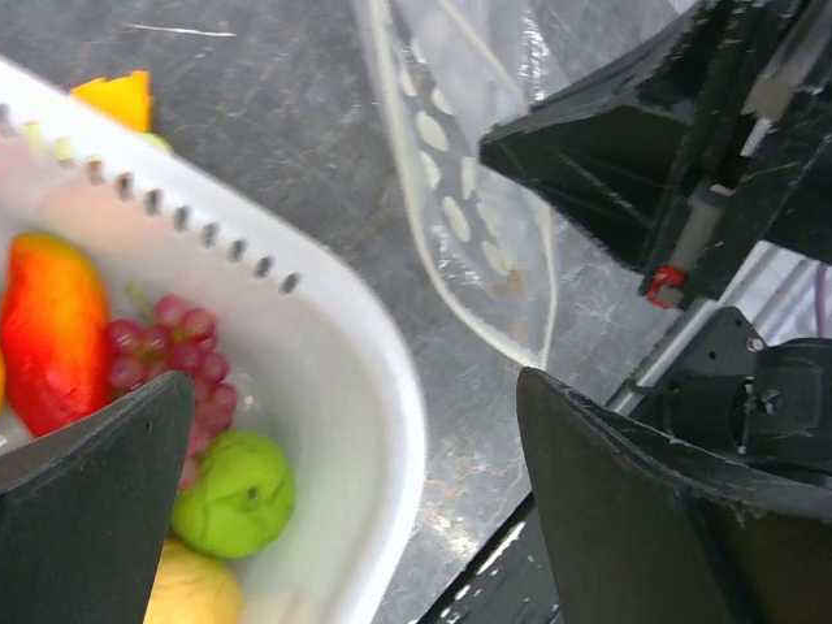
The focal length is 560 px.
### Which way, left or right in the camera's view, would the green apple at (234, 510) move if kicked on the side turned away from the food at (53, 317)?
Left.

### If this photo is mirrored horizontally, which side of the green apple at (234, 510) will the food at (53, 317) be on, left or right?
Right.

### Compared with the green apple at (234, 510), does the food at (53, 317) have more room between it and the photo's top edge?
No.

